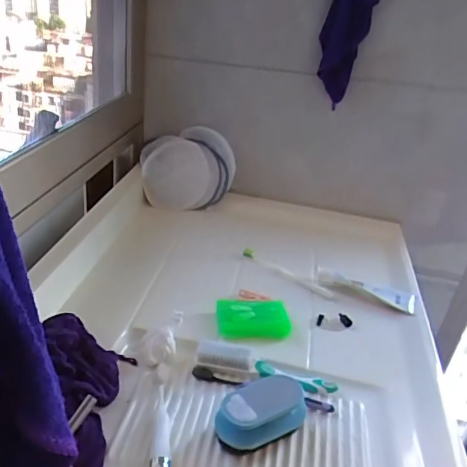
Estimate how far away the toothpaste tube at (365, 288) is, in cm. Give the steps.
Endpoints: (315, 276), (414, 305)
Physical size ≈ 17.7 cm
Apparent size = sqrt((414 - 315)^2 + (305 - 276)^2) = 103 px
Focal length ≈ 470 px
Depth = focal length * physical size / apparent size = 470 * 17.7 / 103 = 80.8 cm
